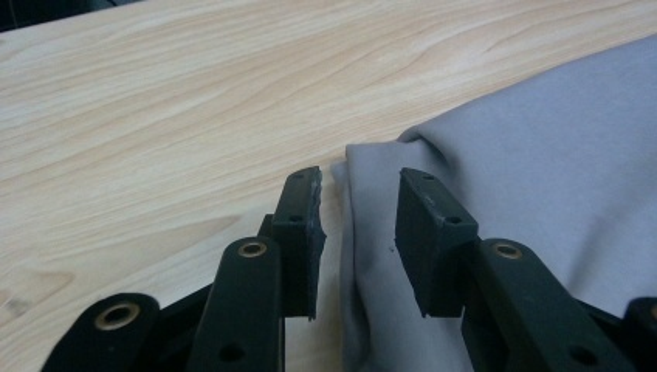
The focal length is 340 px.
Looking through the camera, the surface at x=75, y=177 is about 0.17 m away.
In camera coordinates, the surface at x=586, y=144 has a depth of 0.16 m.
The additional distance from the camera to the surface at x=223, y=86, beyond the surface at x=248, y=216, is 0.04 m.
